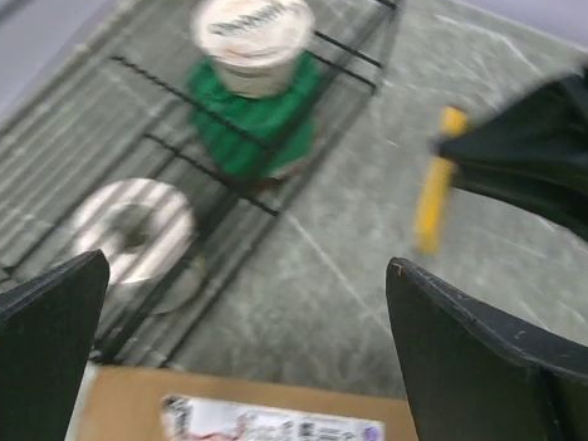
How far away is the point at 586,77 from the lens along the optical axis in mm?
280

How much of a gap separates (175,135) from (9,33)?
0.224 m

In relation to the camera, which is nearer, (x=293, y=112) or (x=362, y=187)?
(x=293, y=112)

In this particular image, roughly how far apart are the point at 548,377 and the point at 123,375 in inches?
10.59

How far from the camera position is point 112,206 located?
416mm

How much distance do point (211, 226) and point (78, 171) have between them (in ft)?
0.577

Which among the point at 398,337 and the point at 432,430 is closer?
the point at 432,430

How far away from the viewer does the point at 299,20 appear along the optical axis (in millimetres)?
396

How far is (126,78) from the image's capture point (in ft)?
1.999

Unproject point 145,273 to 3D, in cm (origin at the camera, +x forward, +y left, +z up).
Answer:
(39.7, 12.2, -4.3)

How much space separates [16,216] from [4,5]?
0.768ft

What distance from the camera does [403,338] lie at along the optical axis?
0.133 metres

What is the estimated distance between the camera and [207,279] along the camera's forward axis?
507mm

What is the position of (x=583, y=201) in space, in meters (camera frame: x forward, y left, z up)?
(0.276, -0.157, 0.010)

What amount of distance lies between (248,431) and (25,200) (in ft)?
1.319

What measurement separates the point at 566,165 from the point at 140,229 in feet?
1.024

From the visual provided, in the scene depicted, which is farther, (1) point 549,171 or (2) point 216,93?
(2) point 216,93

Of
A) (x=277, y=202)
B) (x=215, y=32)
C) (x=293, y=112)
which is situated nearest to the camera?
(x=215, y=32)

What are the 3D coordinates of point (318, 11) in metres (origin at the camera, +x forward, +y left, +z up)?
(0.669, -0.033, 0.286)

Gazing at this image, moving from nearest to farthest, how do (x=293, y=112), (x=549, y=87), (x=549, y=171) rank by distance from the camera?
(x=549, y=171) < (x=549, y=87) < (x=293, y=112)

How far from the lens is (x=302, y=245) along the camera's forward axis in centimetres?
52.9

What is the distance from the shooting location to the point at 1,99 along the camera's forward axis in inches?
22.70

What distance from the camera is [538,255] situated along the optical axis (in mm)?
537
